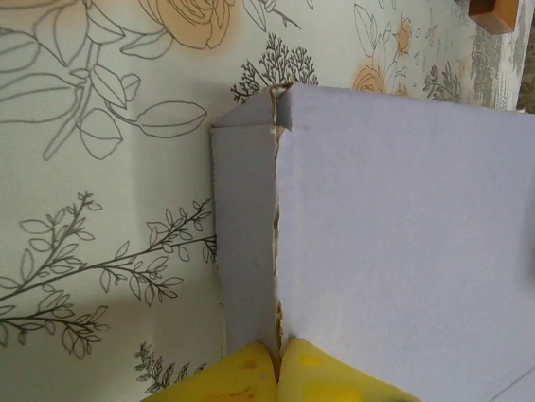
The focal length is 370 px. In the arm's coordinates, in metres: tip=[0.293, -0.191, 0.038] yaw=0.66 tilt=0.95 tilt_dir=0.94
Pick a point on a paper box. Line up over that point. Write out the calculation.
Paper box: at (393, 229)
Going straight down, the gripper lands at: (220, 339)
Offset right in the image ≈ 0.036 m
Offset up in the image ≈ 0.029 m
Image right, in the arm's axes = (cos(yaw), sin(yaw)) = (cos(0.66), sin(0.66)) = (0.790, 0.613)
Image up, in the arm's axes = (-sin(yaw), cos(yaw)) = (-0.613, 0.790)
Move = offset right × image right + offset up × image up = 0.036 × (0.790, 0.613) + 0.029 × (-0.613, 0.790) = (0.011, 0.045) m
New position = tip + move = (0.293, -0.191) + (0.011, 0.045) = (0.304, -0.146) m
Length of the move = √(0.011² + 0.045²) = 0.046 m
Lined up already (within 0.02 m)? 0.046 ≥ 0.02, so no
